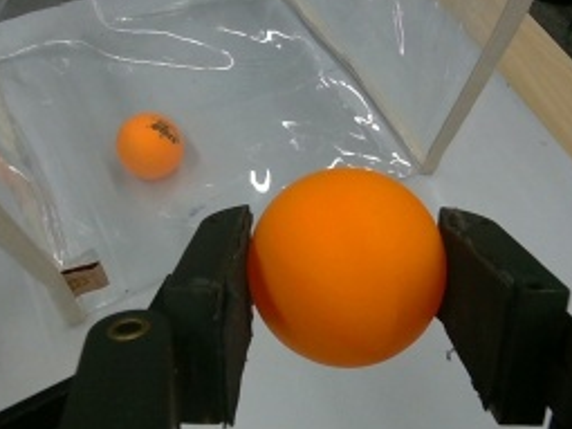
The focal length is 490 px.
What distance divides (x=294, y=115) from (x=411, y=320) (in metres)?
0.283

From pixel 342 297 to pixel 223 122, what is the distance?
0.915 feet

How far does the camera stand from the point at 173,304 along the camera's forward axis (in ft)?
0.235

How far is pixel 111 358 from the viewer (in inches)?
2.49

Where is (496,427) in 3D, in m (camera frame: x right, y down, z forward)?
(0.117, 0.118, 0.263)

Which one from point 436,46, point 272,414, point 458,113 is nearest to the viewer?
point 272,414

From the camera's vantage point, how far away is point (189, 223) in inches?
12.02

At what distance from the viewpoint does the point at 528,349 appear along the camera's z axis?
0.070 metres

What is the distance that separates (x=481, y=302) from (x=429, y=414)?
21.7 cm

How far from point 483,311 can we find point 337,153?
10.59 inches

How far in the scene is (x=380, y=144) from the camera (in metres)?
0.345

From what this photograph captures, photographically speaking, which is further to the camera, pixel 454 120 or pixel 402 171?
pixel 402 171

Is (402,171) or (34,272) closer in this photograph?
(34,272)

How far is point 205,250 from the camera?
0.083m

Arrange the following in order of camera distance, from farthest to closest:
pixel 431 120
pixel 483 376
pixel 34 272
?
pixel 431 120 → pixel 34 272 → pixel 483 376

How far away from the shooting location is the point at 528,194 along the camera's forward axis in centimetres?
33.6

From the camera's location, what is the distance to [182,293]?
0.071 metres

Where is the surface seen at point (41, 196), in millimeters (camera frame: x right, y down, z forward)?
(-151, -11, 306)

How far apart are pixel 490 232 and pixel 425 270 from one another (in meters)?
0.015

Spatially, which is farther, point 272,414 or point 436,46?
point 436,46

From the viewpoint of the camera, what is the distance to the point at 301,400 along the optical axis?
263mm

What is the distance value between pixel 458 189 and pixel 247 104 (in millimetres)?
160

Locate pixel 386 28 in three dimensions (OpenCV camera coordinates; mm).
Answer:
(83, -153, 397)
